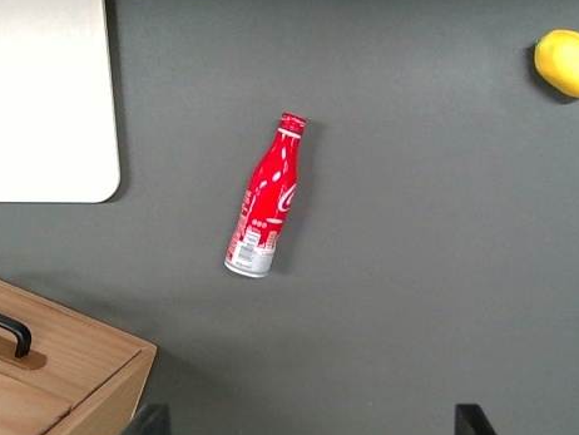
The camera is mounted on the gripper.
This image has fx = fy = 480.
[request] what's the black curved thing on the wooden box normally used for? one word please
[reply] pulling
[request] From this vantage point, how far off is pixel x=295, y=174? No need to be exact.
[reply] 54 cm
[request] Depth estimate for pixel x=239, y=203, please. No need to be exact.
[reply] 58 cm
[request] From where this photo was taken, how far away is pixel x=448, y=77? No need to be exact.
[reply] 53 cm
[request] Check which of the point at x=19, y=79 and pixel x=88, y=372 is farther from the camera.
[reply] the point at x=19, y=79
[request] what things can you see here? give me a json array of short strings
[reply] ["red and white bottle", "yellow fruit-like object", "white panel with rounded corner", "wooden box with black handle", "gripper fingers"]
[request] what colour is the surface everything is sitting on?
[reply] dark grey
